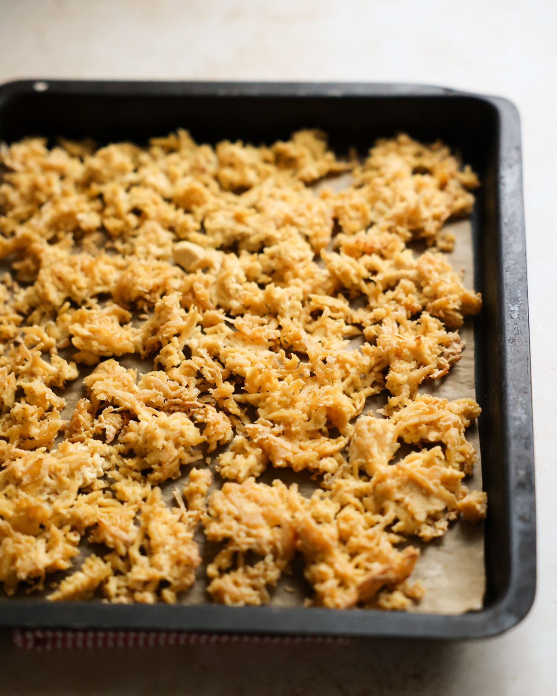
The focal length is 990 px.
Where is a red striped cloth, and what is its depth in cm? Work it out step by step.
Pixel: (152, 640)
Edges: (13, 640), (347, 640)
Span in pixels = 347 - 13 = 334 px
True span ≈ 18.5 cm
Distance = focal length × true span / span in pixels = 990 × 18.5 / 334 = 54.8 cm
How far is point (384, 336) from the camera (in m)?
0.623
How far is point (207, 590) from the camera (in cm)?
54.0
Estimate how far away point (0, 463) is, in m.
0.585
